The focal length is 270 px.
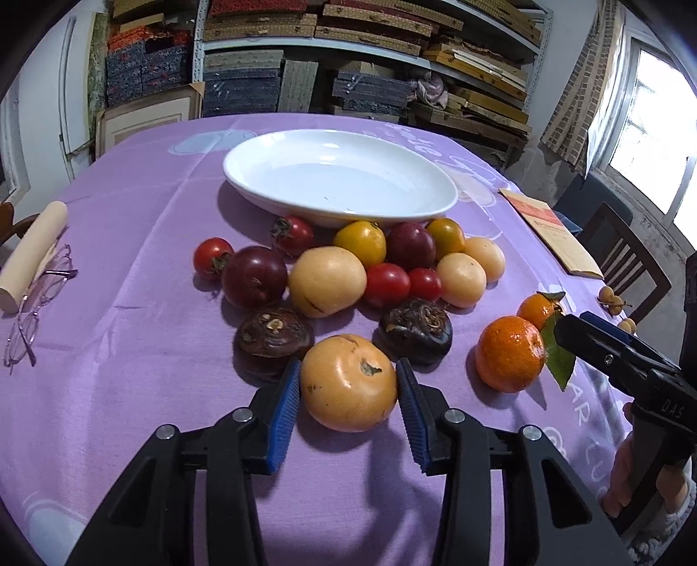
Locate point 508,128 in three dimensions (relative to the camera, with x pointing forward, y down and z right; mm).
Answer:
(1179, -1023, 961)

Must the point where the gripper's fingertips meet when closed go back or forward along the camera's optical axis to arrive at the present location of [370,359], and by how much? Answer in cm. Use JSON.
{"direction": "back", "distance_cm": 2.1}

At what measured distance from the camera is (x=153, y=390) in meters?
0.11

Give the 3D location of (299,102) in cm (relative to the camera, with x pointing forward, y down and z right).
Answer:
(108.2, -98.4, -26.1)

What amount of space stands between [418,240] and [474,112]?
1.47 m

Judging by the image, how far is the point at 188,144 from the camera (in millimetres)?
362

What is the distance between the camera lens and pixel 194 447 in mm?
61

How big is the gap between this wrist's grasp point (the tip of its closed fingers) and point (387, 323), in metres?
0.03

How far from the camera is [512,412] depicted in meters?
0.14

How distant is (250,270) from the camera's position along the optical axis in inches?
5.43

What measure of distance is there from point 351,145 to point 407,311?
302mm

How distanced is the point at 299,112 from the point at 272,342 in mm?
1410

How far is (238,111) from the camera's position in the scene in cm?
102.3

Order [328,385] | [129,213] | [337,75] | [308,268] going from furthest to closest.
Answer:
[337,75] → [129,213] → [308,268] → [328,385]

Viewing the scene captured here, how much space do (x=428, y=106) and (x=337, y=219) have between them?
4.690 feet

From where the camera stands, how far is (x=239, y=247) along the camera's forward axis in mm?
198

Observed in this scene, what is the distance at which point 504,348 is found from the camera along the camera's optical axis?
131 millimetres

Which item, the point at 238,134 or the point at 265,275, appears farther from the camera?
the point at 238,134

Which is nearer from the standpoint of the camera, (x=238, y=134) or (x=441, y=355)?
(x=441, y=355)

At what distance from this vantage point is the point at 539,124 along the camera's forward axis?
1124mm

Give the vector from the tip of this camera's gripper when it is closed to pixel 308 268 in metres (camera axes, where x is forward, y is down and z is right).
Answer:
(0.010, -0.050, -0.022)

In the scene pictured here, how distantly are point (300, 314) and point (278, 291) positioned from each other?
0.059ft

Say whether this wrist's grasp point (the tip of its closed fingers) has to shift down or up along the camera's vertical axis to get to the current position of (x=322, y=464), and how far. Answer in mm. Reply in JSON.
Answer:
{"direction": "down", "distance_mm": 45}

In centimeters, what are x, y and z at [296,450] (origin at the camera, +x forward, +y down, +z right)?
(11.2, 7.4, -2.6)

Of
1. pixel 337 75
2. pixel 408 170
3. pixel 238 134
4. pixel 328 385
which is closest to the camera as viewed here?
pixel 328 385

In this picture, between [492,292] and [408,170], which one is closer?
[492,292]

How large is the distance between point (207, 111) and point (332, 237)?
1348 millimetres
